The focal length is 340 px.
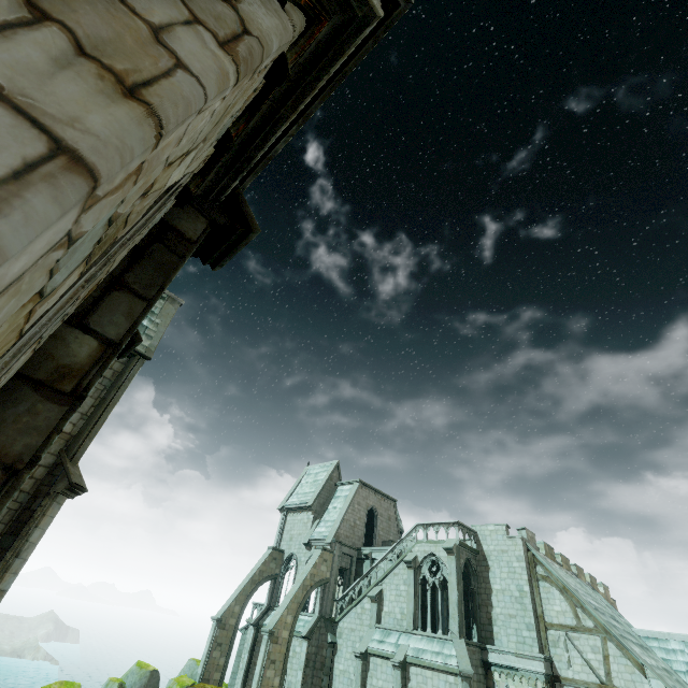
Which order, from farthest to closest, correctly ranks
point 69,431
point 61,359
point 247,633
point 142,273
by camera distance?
1. point 247,633
2. point 69,431
3. point 142,273
4. point 61,359

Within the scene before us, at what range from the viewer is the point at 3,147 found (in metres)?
0.55

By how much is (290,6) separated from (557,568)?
33.5m

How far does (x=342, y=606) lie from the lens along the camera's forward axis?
29.0 metres

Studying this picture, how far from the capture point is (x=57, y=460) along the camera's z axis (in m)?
12.3

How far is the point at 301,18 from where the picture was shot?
1.77m

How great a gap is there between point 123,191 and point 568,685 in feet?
96.6

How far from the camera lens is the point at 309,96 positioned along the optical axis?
2391 mm

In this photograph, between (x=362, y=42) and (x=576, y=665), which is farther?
(x=576, y=665)

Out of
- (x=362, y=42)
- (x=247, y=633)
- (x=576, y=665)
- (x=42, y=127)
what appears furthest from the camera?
(x=247, y=633)

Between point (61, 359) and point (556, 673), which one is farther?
point (556, 673)

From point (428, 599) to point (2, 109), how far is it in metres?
29.5

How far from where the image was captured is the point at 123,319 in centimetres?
217

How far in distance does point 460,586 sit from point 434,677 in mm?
4943

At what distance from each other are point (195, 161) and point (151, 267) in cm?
92

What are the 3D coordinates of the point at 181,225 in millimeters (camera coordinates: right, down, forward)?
(-1313, -958, 2773)

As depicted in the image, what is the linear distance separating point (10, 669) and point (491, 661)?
99.8 metres

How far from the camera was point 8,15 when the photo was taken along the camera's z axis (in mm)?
647

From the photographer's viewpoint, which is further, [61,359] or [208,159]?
[208,159]

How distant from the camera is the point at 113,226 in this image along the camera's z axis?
3.81ft

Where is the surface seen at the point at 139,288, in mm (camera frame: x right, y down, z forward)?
(-1379, -373, 2316)

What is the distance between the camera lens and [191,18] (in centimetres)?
106

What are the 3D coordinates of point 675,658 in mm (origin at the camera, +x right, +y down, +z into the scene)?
(22912, 21723, 23766)
